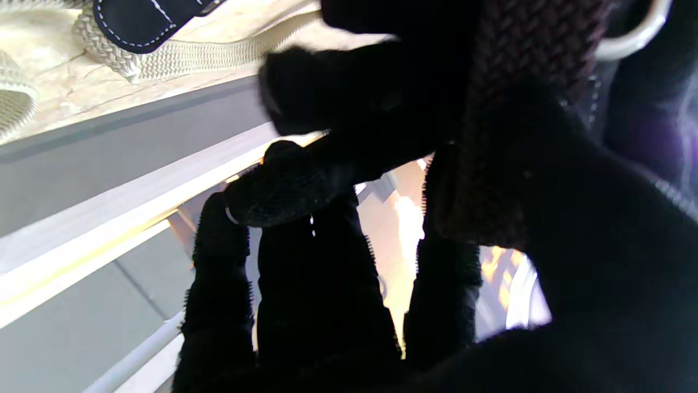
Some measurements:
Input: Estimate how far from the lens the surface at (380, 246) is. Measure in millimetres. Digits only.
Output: 581
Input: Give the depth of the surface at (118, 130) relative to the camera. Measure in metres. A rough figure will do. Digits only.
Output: 0.36
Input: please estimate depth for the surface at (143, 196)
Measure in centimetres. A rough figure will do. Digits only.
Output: 35
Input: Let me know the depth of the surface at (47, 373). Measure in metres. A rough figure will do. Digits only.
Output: 0.25
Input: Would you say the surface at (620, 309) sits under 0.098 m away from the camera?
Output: Yep.
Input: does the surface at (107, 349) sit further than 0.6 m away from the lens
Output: Nope.
